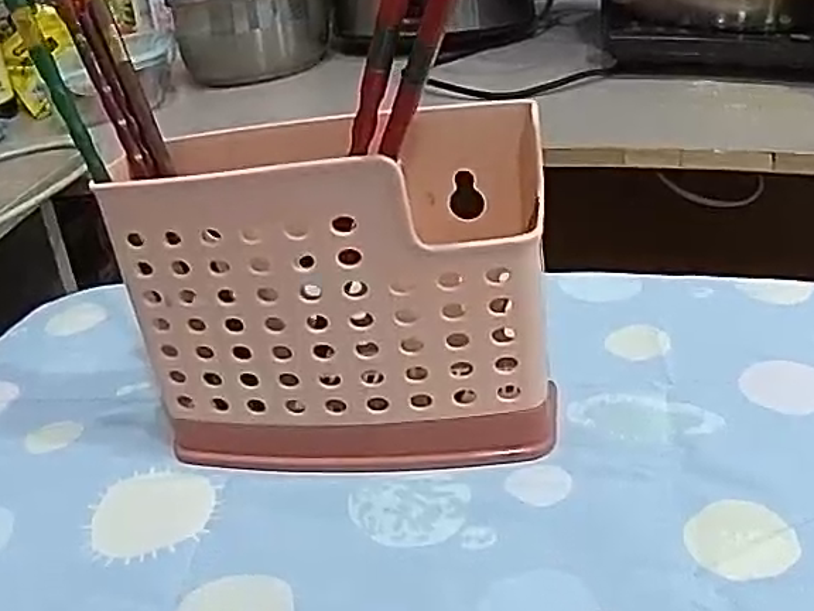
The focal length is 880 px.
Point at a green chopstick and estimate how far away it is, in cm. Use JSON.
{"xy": [95, 167], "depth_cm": 34.9}
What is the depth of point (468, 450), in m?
0.393
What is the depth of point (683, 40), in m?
0.750
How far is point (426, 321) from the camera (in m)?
0.357
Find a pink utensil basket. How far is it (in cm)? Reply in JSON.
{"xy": [331, 314], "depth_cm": 36.0}
